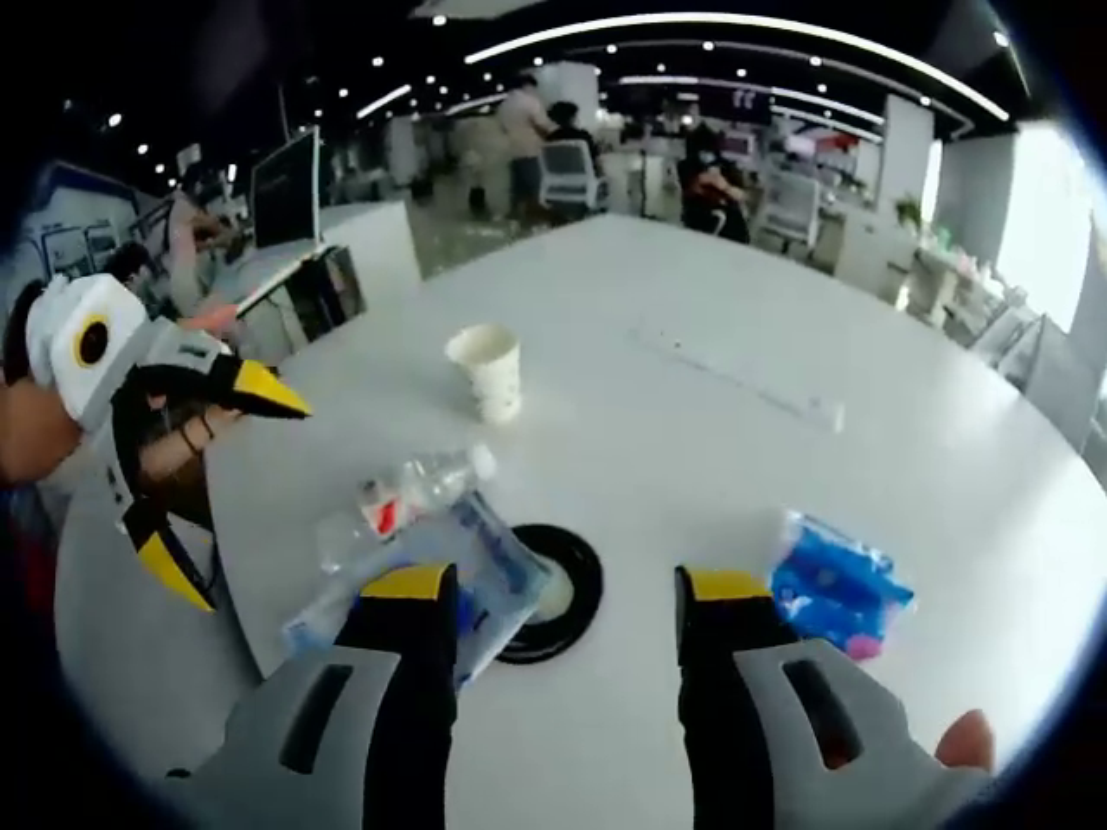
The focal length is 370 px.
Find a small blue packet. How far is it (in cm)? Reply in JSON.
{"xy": [836, 592], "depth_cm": 19.6}
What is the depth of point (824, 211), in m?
1.964
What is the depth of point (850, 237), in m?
1.880
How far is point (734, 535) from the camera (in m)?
0.267
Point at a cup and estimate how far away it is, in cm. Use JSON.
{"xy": [481, 350], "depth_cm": 37.2}
